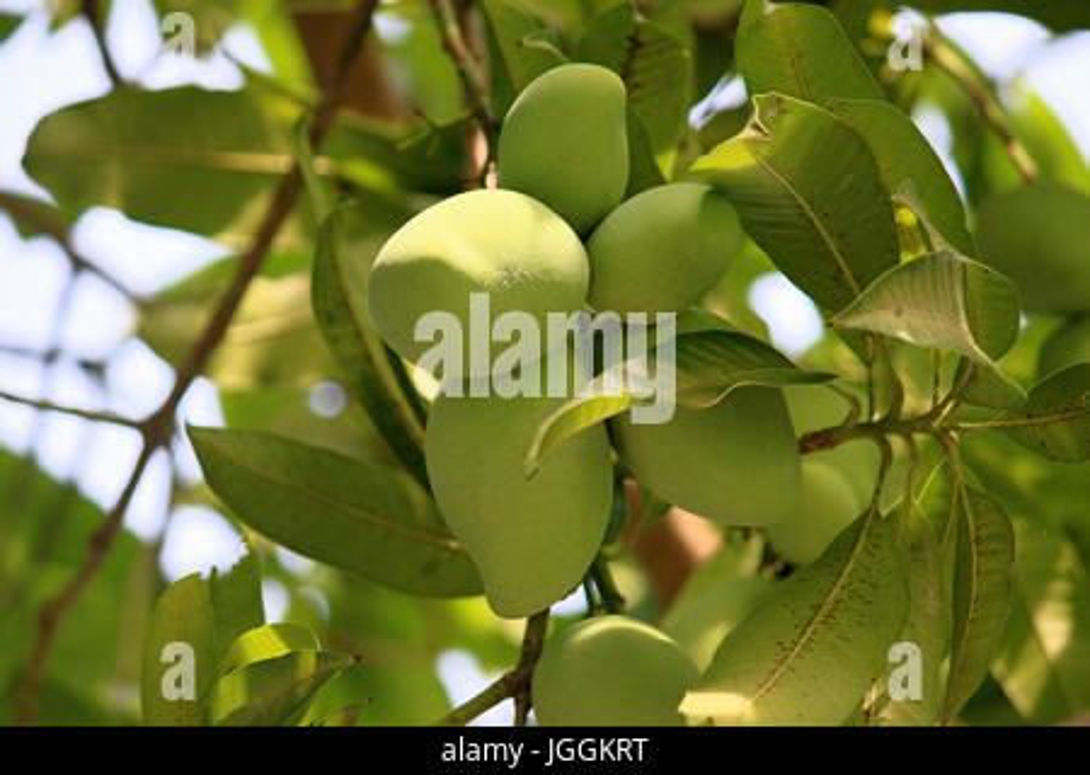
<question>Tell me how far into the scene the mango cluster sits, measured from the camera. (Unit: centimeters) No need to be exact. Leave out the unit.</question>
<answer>89</answer>
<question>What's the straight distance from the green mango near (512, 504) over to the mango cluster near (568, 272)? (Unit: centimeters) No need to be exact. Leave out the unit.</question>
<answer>9</answer>
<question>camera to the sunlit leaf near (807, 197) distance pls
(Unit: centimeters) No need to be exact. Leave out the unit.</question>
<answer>95</answer>
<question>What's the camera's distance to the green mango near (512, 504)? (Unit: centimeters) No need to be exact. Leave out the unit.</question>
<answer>89</answer>
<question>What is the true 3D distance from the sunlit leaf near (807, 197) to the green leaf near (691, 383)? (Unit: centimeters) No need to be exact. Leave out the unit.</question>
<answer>11</answer>
